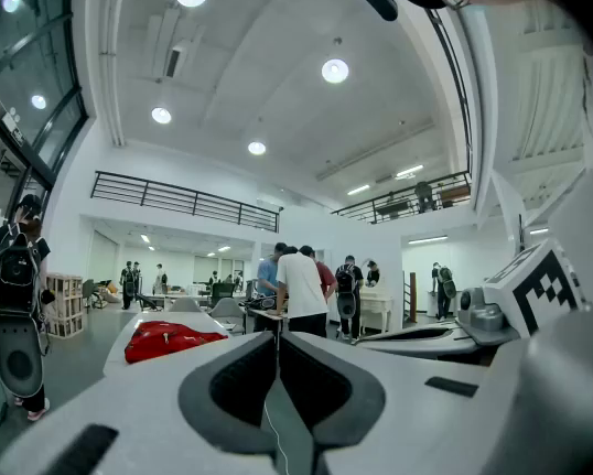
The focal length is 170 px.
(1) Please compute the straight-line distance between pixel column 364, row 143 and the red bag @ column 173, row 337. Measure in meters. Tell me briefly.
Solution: Around 6.28 m.
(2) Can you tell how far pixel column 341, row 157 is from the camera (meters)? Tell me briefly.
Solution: It's about 5.54 m away.
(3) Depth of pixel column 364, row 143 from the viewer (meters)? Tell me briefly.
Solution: About 4.98 m from the camera.
